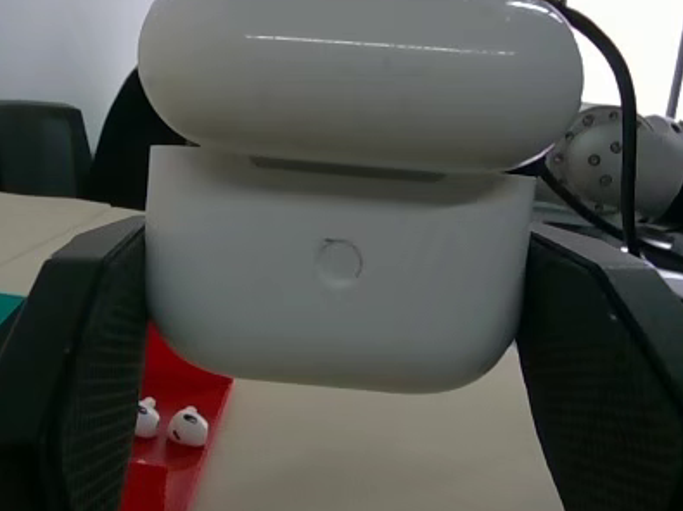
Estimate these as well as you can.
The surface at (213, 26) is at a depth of 7.4 cm.
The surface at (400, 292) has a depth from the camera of 8.8 cm.
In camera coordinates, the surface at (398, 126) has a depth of 7.7 cm.
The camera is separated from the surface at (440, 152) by 8.0 cm.
